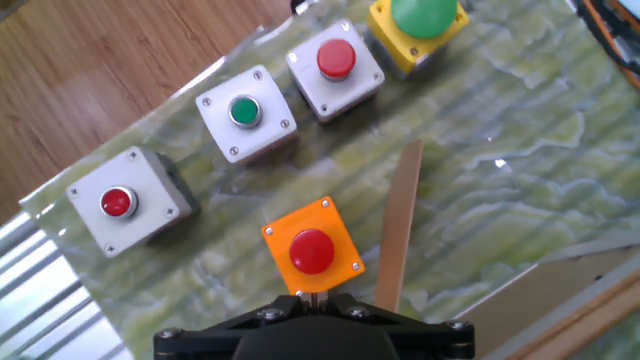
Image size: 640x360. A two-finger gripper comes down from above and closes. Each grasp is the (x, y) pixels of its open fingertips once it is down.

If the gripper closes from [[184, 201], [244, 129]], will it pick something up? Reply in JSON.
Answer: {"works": false, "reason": "finger_hits_object"}

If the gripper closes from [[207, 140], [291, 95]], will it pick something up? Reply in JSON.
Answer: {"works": true}

